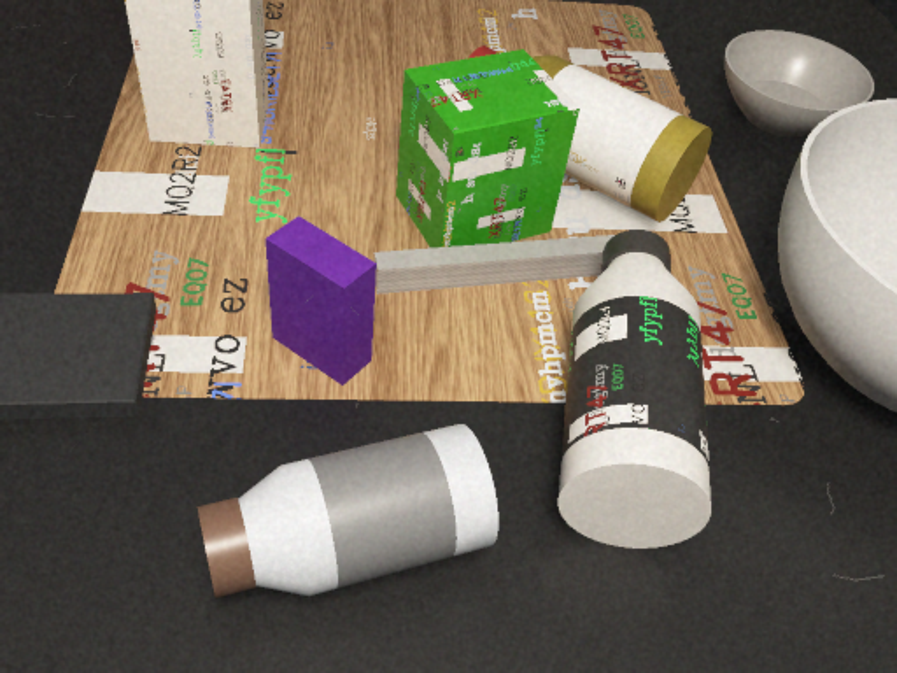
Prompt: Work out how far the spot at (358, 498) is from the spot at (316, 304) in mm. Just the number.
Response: 91

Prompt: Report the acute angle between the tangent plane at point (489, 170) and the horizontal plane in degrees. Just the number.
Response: 90

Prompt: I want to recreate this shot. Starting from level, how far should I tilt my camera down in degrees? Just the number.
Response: 47

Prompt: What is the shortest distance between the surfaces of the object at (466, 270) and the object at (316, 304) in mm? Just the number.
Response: 33

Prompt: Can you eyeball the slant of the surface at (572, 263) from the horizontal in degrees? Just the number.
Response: 88

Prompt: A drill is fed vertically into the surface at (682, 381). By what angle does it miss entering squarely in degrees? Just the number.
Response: 27

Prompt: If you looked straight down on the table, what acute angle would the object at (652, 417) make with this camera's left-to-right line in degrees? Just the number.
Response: 81

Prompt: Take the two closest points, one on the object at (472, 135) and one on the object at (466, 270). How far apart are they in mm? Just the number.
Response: 7

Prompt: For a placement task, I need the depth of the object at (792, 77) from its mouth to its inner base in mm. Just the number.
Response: 25

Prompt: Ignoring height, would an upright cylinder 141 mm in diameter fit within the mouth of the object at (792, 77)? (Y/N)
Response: N

